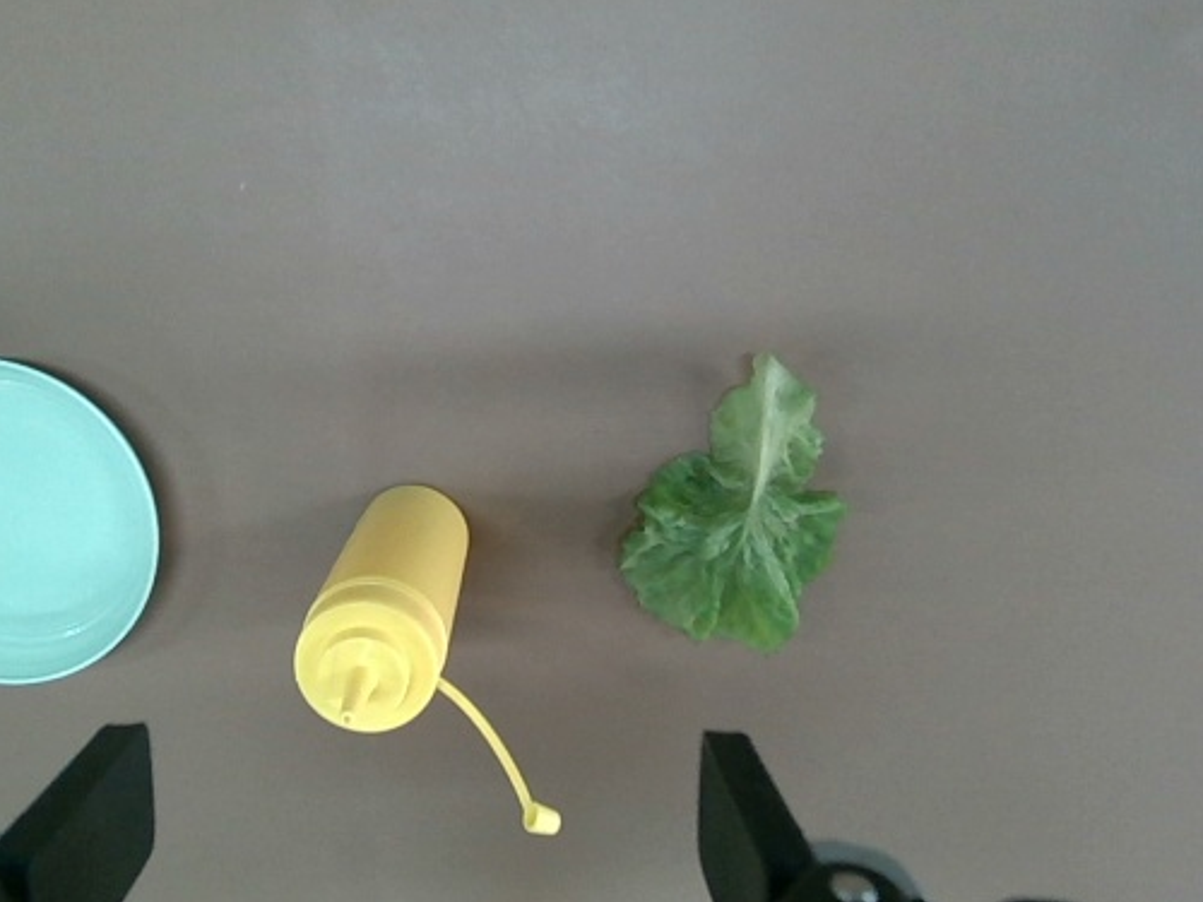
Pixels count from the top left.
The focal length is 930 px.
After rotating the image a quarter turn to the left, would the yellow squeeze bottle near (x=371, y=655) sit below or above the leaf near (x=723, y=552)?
below

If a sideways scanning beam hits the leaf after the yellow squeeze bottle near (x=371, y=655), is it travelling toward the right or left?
right

